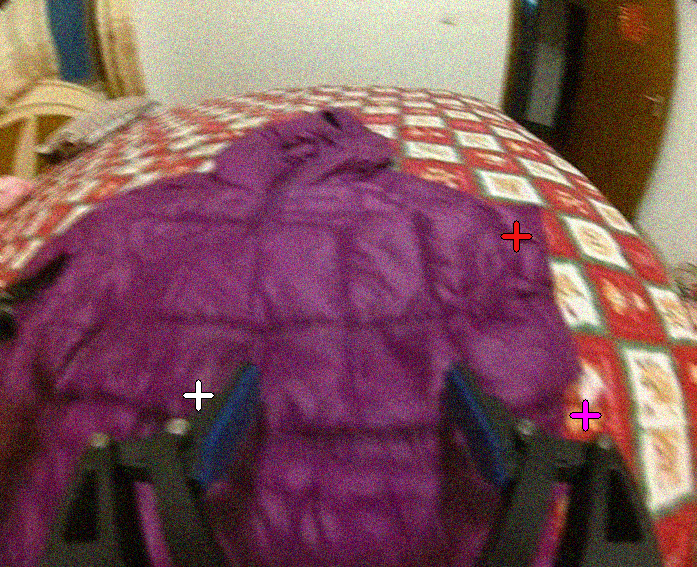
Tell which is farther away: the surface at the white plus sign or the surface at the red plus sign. the surface at the red plus sign
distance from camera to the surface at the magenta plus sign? roughly 12.9 cm
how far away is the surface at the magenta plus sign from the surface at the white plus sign roughly 22.8 cm
